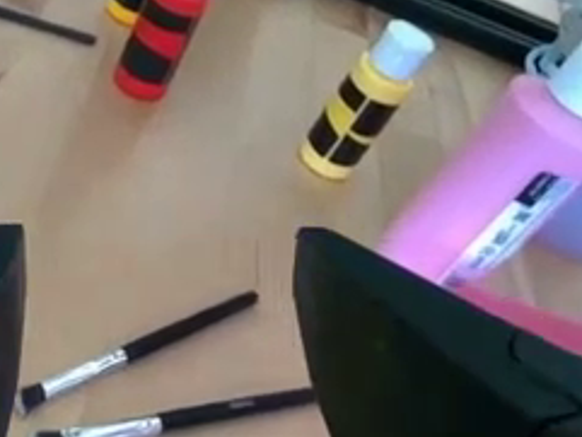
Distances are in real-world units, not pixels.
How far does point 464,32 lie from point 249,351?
429mm

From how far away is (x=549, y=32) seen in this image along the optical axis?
2.455 feet

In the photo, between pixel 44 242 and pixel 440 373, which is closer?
pixel 440 373

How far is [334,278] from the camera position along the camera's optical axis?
0.096 metres

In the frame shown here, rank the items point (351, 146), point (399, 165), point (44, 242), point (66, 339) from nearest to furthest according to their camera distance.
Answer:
point (66, 339) < point (44, 242) < point (351, 146) < point (399, 165)

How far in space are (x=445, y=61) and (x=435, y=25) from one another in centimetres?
4.4

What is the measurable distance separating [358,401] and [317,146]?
39.2 cm

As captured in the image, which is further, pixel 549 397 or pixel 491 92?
pixel 491 92

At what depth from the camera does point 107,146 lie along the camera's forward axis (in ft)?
1.379

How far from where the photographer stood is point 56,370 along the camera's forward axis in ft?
1.042

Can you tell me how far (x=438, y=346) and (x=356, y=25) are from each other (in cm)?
59.7

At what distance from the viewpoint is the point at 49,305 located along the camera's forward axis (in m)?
0.335

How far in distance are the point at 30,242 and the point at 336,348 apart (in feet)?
0.928

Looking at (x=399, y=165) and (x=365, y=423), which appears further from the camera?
(x=399, y=165)

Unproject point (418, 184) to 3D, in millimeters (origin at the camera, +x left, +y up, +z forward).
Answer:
(-77, 23, 532)

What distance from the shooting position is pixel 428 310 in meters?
0.085

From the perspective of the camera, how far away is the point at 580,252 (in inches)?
21.67

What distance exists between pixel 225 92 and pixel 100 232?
0.164 m

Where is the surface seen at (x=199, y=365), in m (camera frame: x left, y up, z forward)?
(0.042, -0.065, 0.356)

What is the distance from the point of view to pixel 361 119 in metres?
0.460

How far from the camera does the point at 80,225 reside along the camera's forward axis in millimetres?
374

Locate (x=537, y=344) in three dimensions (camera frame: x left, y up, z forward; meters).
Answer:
(-0.021, -0.011, 0.081)

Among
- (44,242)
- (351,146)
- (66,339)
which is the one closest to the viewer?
(66,339)
